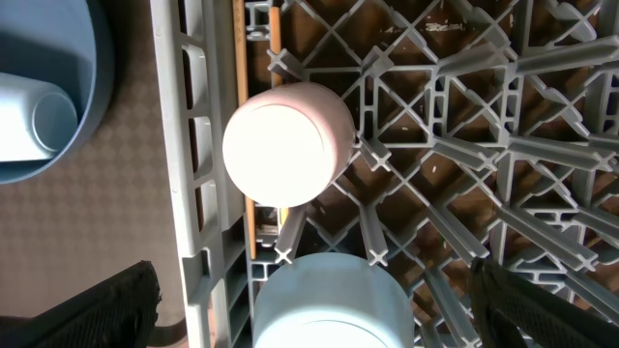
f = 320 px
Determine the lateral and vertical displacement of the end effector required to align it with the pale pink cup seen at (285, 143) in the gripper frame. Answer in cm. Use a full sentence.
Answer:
Aligning the claw with the pale pink cup seen at (285, 143) in the tool frame takes 1.0 cm to the left and 2.3 cm up.
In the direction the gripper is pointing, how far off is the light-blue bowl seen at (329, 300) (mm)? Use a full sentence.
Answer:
In the gripper's forward direction, the gap from the tips to the light-blue bowl seen at (329, 300) measures 67 mm.
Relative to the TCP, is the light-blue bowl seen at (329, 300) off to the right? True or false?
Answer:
true
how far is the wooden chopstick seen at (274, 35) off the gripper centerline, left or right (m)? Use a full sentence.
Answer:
The sideways correction needed to align the end effector with the wooden chopstick seen at (274, 35) is 0.024 m to the left.
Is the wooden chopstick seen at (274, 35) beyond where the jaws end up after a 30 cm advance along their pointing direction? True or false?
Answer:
false
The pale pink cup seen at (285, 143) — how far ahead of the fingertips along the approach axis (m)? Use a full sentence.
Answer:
The pale pink cup seen at (285, 143) lies ahead of the gripper tips, along the gripper axis, by 0.067 m.
